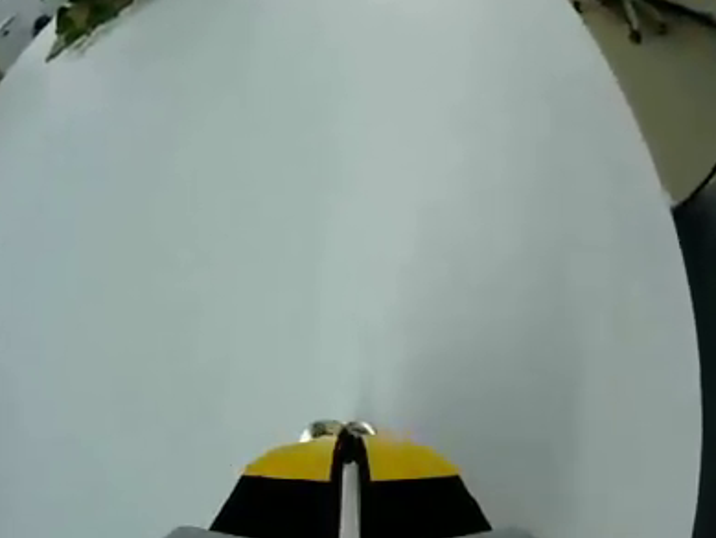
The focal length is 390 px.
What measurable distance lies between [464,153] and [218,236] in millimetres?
168

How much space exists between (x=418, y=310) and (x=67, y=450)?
25.8 cm

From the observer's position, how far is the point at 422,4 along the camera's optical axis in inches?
12.68

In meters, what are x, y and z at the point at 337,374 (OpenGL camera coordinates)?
(-0.010, -0.054, -0.194)

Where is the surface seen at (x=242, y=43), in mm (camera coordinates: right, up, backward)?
(-118, 232, -339)

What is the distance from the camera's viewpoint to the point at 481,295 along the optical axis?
0.653 feet

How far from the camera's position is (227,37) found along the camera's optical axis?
35.2 centimetres

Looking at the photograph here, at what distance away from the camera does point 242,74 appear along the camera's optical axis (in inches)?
12.35

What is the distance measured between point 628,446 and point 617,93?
26.3cm

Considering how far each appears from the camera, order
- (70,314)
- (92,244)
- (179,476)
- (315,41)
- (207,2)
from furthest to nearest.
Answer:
(207,2) > (315,41) > (92,244) > (70,314) > (179,476)

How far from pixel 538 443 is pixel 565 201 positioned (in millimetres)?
141

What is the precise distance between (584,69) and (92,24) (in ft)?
2.30

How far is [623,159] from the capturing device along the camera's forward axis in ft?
0.72

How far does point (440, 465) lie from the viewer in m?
0.09

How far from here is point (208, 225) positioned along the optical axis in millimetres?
247

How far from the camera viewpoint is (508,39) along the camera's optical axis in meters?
0.28

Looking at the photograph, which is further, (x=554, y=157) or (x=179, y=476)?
(x=554, y=157)

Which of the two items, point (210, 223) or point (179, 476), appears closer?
point (179, 476)

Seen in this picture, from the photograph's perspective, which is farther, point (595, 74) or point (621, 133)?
point (595, 74)

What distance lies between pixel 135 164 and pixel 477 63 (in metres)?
0.30

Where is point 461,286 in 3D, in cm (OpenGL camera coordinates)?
(5.5, -0.9, -20.3)

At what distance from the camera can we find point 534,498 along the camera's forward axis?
0.15 m

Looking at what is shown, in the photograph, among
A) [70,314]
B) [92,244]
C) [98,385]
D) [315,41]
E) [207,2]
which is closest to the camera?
[98,385]
